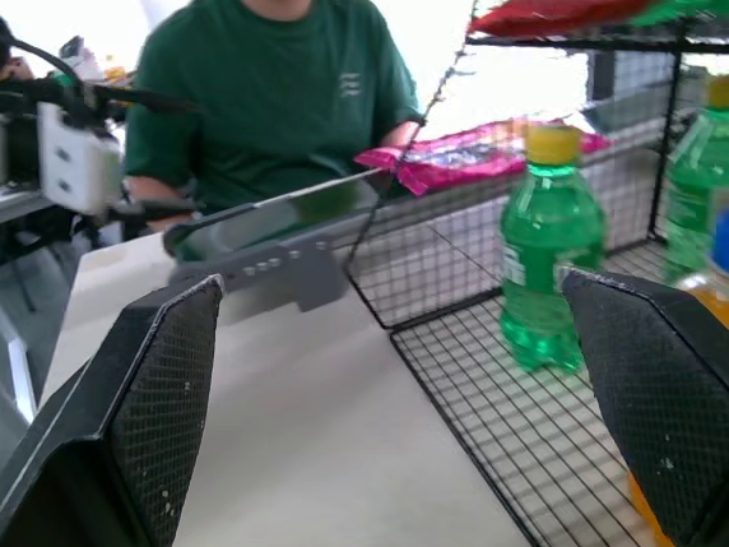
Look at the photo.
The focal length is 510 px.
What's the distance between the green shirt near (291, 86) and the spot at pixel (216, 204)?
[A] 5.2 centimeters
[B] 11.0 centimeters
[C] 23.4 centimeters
C
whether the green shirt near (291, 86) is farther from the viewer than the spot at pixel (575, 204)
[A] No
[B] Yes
B
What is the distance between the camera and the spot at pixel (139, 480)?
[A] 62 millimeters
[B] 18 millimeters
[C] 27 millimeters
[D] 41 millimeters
A
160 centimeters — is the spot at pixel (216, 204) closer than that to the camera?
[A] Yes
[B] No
A
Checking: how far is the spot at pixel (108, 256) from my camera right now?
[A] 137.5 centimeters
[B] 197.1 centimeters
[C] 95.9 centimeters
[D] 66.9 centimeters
D
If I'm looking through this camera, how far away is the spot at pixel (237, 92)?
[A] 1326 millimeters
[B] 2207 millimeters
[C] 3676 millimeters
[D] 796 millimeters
D
